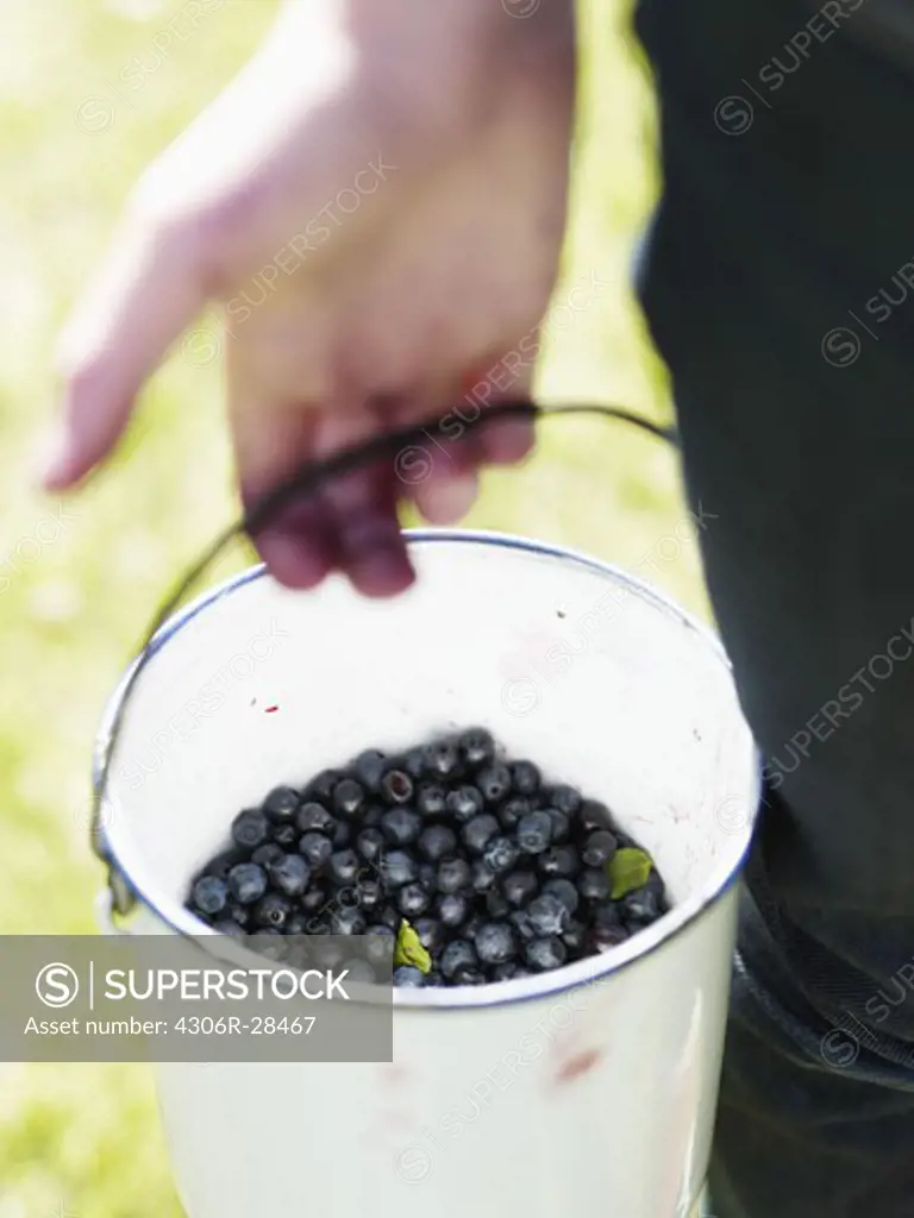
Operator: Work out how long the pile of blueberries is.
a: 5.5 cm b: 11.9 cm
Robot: b
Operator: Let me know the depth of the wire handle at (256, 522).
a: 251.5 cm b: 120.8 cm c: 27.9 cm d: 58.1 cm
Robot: d
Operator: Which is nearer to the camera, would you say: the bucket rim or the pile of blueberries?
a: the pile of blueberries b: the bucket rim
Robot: b
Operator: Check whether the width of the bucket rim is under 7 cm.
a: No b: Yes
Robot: a
